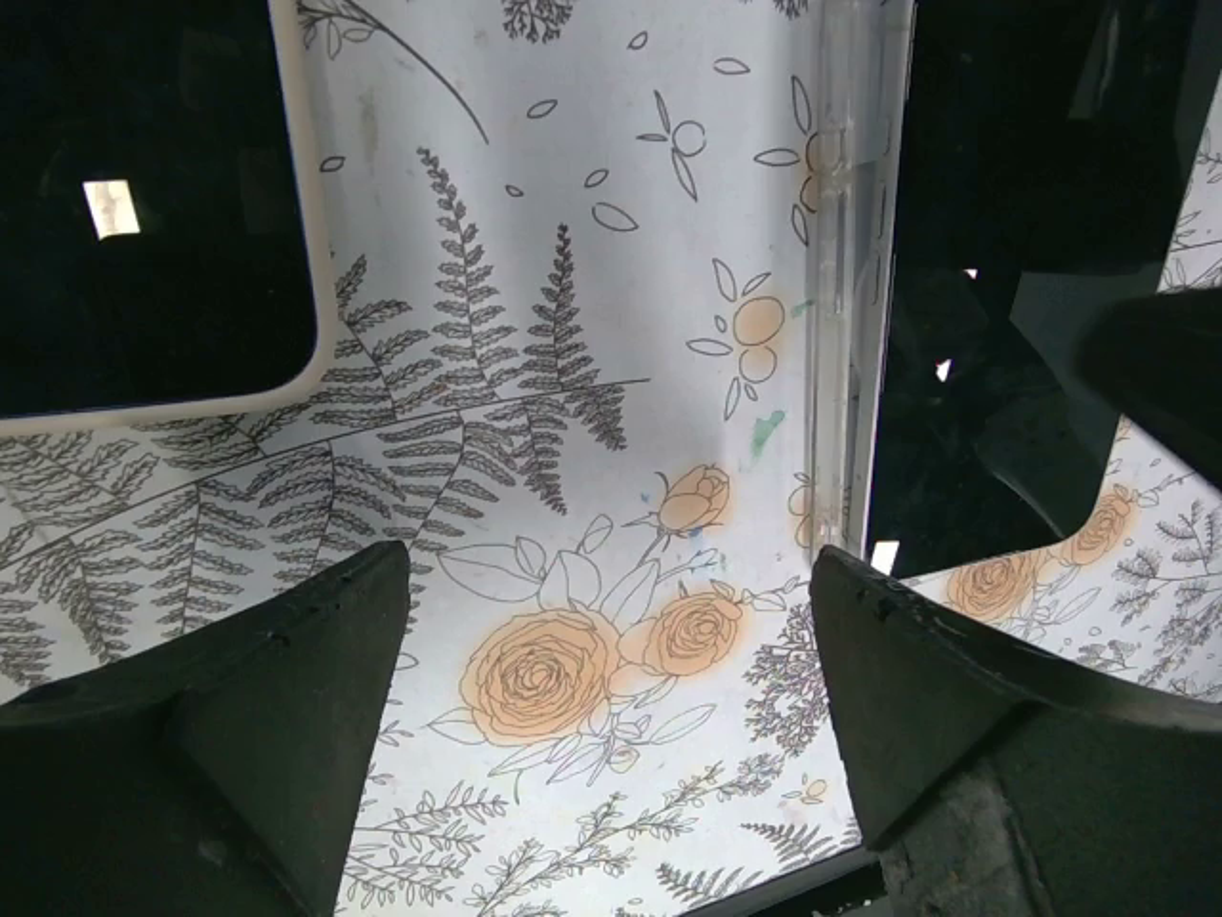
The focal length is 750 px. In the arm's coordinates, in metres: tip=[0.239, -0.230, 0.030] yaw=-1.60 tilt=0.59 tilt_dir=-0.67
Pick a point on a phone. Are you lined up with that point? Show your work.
Phone: pixel (167, 281)
Going straight down, the gripper lands at: (570, 517)
Gap right in the image ≈ -0.067 m
Gap up in the image ≈ 0.058 m
Image right, in the arm's axes = (cos(yaw), sin(yaw)) = (cos(-1.60), sin(-1.60)) = (-0.029, -1.000)
Image up, in the arm's axes = (-sin(yaw), cos(yaw)) = (1.000, -0.029)
Move = gap right × image right + gap up × image up = -0.067 × (-0.029, -1.000) + 0.058 × (1.000, -0.029) = (0.060, 0.065) m
Goal = tip + move = (0.239, -0.230) + (0.060, 0.065) = (0.299, -0.165) m
Distance to move = √(0.060² + 0.065²) = 0.088 m
Lined up (within 0.02 m)? 0.088 ≥ 0.02, so no
